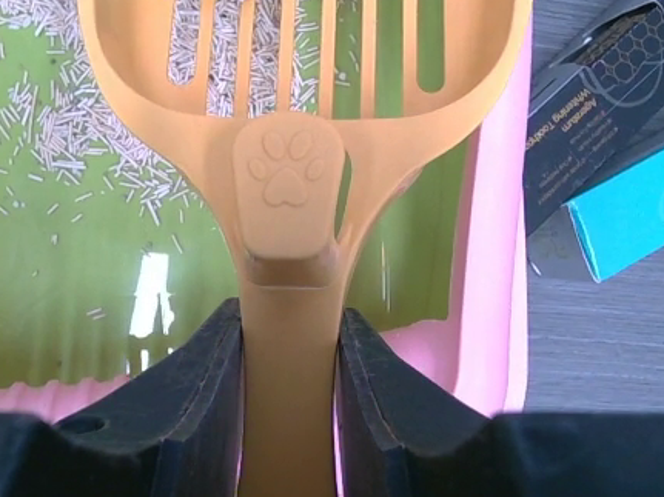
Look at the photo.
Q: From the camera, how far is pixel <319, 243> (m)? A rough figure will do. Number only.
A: 0.11
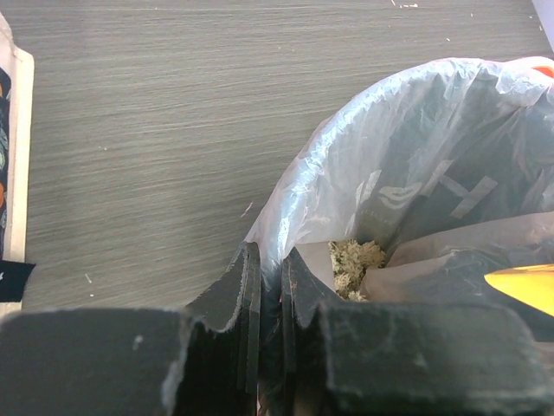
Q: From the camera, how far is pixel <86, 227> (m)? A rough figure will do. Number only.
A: 0.36
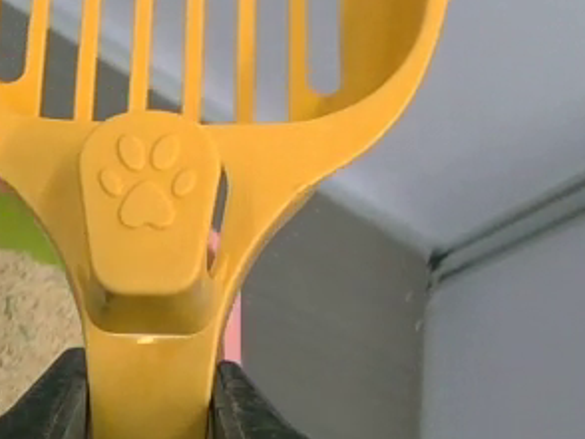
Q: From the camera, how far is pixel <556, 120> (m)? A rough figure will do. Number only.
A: 0.70
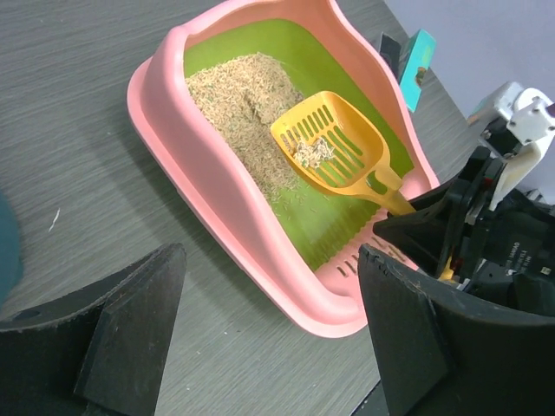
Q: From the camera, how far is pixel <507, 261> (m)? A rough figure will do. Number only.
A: 0.26
